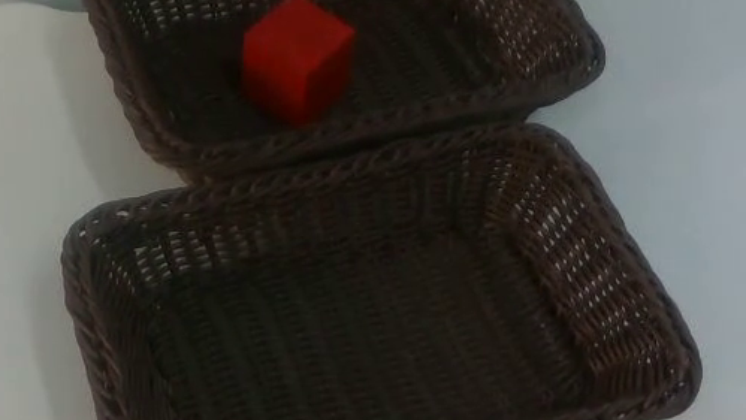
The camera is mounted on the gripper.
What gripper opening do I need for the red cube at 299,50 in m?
0.072 m.
